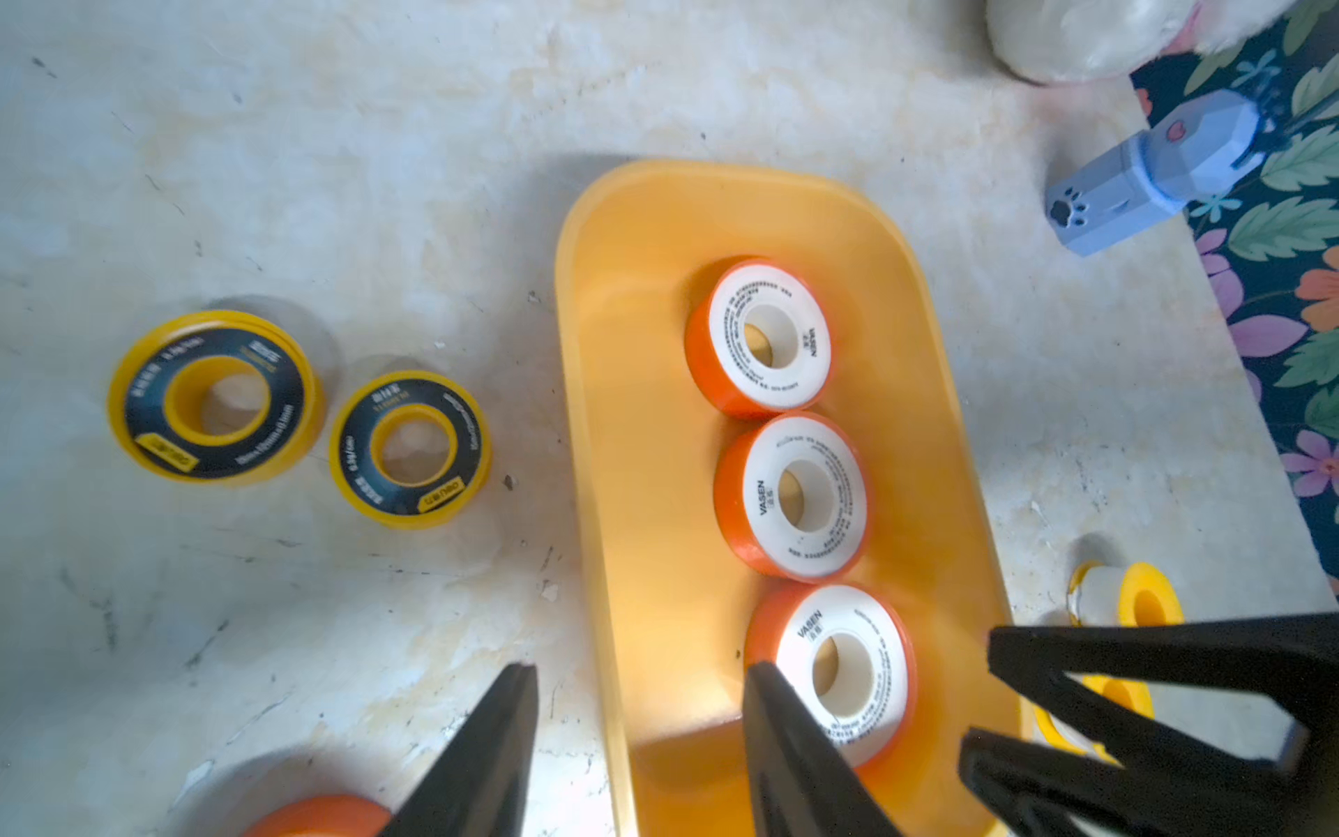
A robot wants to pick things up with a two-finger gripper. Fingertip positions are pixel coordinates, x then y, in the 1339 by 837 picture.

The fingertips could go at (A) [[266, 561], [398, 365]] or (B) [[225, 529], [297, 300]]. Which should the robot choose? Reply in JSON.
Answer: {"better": "B", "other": "slips"}

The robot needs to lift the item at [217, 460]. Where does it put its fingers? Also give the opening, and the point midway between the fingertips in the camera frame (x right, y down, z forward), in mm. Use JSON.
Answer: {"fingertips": [[153, 510], [305, 314]], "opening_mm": 78, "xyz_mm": [-150, -5, 168]}

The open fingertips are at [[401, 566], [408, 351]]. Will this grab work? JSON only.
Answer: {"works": true}

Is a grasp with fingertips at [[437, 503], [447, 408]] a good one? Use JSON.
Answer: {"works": false, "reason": "too_narrow"}

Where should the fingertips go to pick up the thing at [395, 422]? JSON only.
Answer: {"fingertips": [[417, 359], [423, 555]]}

